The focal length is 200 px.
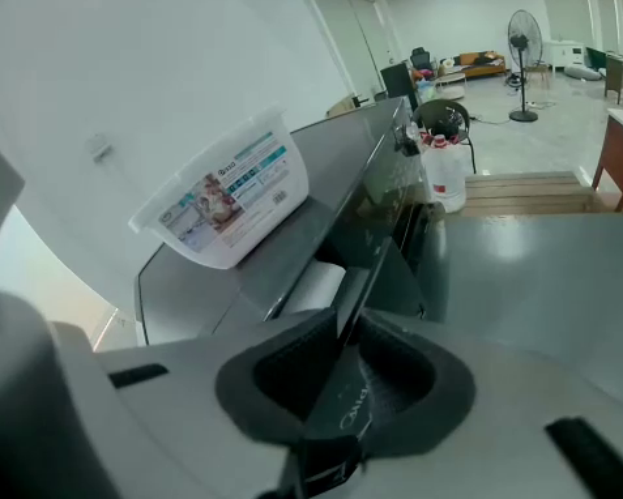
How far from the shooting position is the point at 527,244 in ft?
1.925

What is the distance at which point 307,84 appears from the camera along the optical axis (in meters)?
1.141

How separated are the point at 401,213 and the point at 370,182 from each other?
9.5 cm

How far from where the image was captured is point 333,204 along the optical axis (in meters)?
0.178

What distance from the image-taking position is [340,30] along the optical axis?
1.520 metres

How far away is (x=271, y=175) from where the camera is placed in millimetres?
171

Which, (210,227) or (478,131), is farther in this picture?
(478,131)

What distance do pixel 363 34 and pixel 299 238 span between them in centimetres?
385.3

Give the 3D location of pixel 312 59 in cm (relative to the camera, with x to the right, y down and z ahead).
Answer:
(-6.4, -148.0, 112.5)

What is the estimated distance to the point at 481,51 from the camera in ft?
5.817

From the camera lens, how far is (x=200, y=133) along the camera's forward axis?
746 millimetres

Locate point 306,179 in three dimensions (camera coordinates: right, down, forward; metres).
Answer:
(-0.007, -0.071, 0.193)

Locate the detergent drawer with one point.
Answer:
(314, 285)

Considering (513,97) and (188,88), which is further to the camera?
(513,97)

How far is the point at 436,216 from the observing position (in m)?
0.323

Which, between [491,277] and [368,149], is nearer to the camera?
[368,149]

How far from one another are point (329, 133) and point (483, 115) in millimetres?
3050

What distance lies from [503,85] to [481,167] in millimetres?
3081
